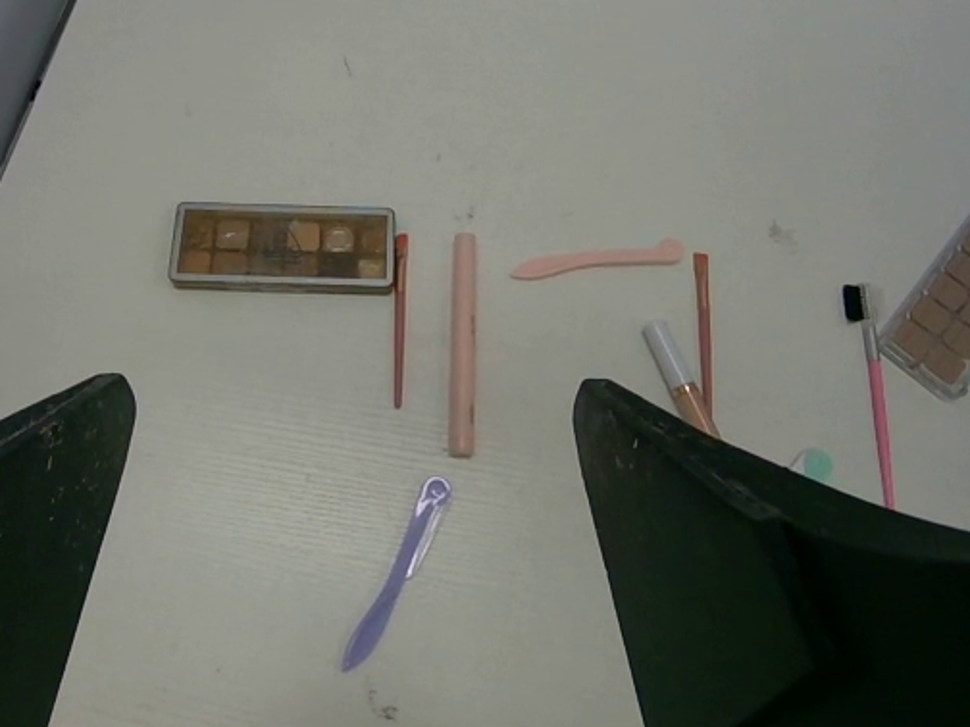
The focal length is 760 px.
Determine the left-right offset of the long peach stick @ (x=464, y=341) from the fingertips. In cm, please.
About 5.1 cm to the right.
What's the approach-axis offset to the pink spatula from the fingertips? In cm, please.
Roughly 22.4 cm.
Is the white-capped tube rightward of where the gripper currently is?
yes
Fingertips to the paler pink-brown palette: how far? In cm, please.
44.6 cm in a straight line.
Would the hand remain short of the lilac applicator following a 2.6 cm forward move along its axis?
yes
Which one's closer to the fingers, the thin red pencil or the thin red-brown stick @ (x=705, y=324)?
closer: the thin red pencil
